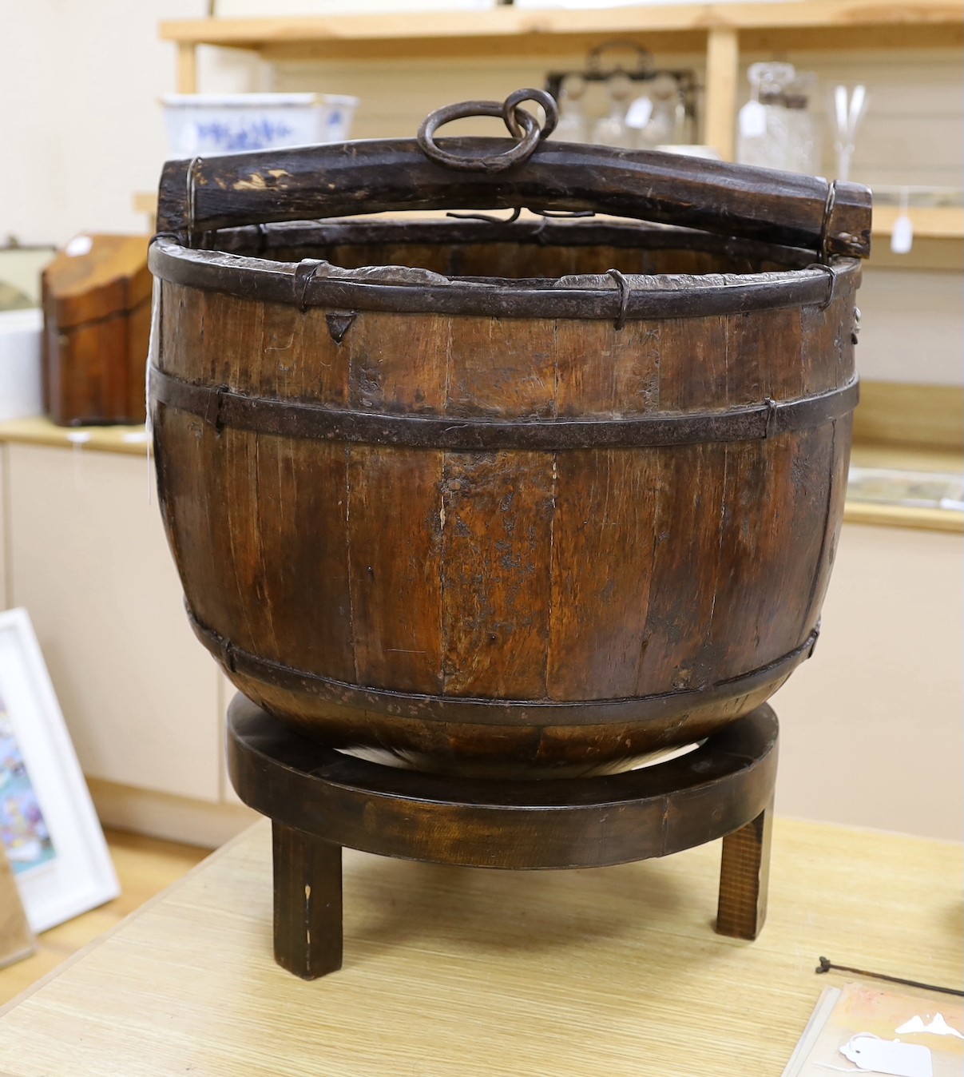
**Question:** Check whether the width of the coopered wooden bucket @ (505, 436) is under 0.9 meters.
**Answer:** Yes.

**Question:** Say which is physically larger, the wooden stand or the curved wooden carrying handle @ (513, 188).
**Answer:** curved wooden carrying handle

